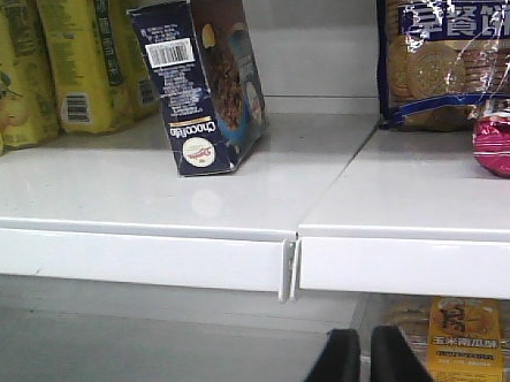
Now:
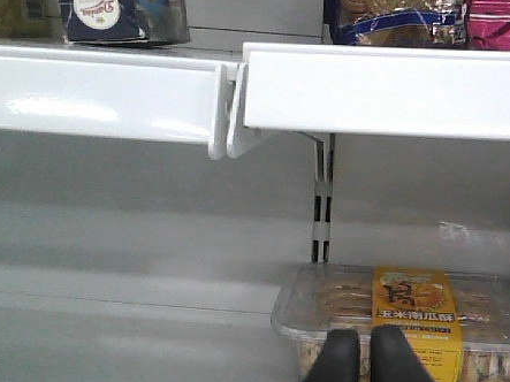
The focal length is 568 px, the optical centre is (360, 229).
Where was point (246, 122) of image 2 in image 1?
[302, 286]
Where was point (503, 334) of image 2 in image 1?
out of view
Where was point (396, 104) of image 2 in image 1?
[401, 272]
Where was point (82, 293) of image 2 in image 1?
[199, 308]
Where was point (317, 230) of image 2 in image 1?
hidden
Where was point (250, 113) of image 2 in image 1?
[304, 280]
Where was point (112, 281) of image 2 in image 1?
[221, 298]
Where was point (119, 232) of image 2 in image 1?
hidden
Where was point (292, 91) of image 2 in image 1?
[331, 264]
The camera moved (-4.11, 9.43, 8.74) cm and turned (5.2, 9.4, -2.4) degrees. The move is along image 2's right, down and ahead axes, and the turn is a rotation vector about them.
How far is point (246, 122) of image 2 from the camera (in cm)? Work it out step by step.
Match in image 1: (302, 286)
Lens distortion: small
Without the rotation = (302, 286) rotated by (-5.2, -9.4, 2.4) degrees = (200, 337)
Parallax in y = 337 - 122 = 215 px
Pixels from centre = 337 - 229 = 108 px
Depth = (focal length · move down - pixels from centre · move ahead) / parallax = (568 · 9.43 - 108 · 8.74) / 215 = (5356.24 - 943.92) / 215 = 4412.32 / 215 = 20.5 cm
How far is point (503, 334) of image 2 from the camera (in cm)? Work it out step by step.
Match in image 1: out of view, so can't triangulate
Estimated depth ≈ 47.4 cm
